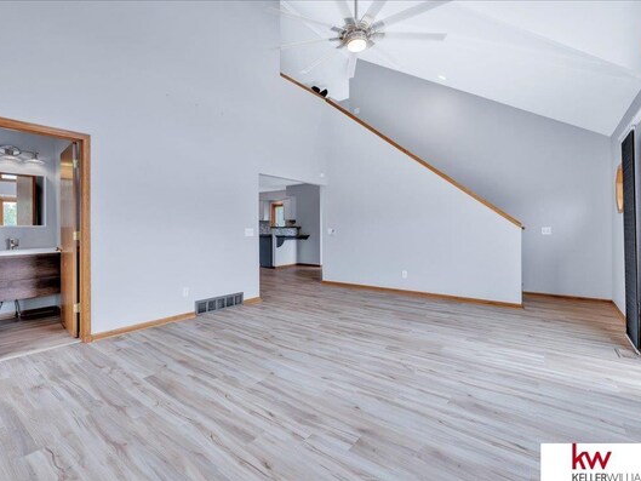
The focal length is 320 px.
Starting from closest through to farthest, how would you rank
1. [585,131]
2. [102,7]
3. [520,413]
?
[520,413], [102,7], [585,131]

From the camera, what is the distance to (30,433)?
1.77m

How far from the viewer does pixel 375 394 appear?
2309mm

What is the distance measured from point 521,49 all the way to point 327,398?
431cm

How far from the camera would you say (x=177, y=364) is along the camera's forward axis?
2.75 metres

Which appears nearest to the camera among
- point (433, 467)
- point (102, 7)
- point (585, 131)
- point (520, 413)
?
point (433, 467)

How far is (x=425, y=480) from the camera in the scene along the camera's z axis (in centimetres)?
153

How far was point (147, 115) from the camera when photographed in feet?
12.2

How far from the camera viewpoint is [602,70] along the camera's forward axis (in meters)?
3.45

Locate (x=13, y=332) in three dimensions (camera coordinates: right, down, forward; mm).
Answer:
(-3497, 1048, 3484)

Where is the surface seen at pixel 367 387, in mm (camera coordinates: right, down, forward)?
(339, 1079, 2412)

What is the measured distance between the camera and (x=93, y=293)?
10.7ft

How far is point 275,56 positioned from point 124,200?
353 centimetres

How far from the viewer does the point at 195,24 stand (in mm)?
4196

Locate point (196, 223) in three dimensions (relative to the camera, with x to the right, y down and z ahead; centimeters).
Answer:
(-167, -23, 427)

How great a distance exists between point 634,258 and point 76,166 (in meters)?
5.73

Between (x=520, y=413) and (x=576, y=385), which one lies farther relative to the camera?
(x=576, y=385)

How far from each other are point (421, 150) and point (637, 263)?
461 centimetres

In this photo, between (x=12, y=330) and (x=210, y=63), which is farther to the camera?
(x=210, y=63)

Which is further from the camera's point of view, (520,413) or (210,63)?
(210,63)

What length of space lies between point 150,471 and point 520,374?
8.72 feet

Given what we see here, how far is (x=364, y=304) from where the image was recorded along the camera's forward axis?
5032mm

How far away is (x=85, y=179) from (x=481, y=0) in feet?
15.0
